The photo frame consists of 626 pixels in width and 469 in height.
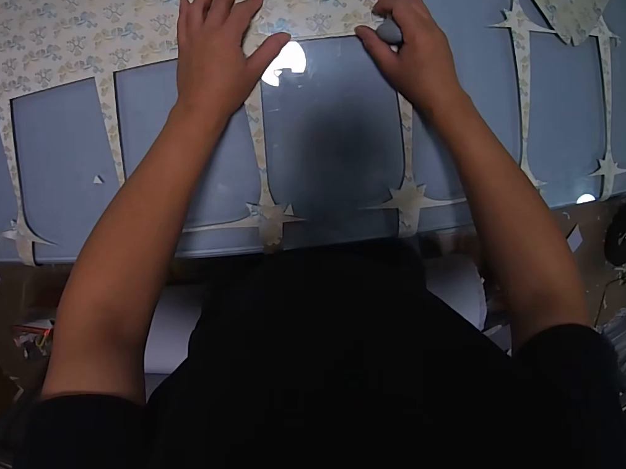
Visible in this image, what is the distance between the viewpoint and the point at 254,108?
42.7 cm

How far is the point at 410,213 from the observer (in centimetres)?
48.2

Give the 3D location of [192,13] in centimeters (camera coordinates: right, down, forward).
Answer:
(-12.6, -24.2, 35.2)

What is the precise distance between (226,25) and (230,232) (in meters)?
0.26

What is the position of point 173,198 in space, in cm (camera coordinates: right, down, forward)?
(-12.9, -3.2, 33.6)

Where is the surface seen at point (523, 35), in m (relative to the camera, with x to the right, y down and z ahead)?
(0.301, -0.250, 0.408)

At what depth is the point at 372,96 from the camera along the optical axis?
0.45 metres

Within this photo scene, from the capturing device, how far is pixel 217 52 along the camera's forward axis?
0.35 metres

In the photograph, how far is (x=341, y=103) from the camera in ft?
1.44

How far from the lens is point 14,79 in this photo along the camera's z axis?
14.74 inches

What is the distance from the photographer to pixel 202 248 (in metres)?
0.49

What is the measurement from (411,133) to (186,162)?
272mm

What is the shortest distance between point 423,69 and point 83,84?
414mm

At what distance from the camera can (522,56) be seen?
16.51 inches

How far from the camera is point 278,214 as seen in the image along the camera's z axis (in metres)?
0.47
